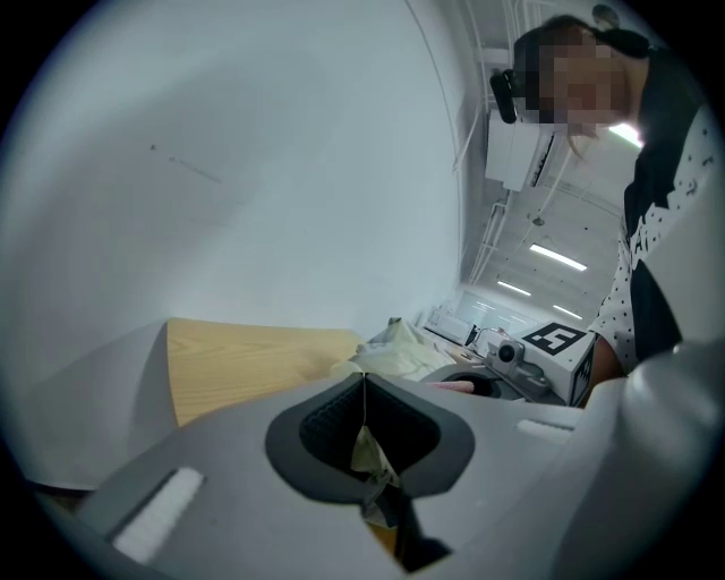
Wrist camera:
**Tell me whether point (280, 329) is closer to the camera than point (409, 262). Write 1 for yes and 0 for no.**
1

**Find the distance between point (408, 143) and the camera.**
22.0 inches

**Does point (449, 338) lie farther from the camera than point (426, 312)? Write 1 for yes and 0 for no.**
0

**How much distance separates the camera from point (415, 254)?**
40.6 inches

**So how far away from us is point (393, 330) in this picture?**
11.7 inches

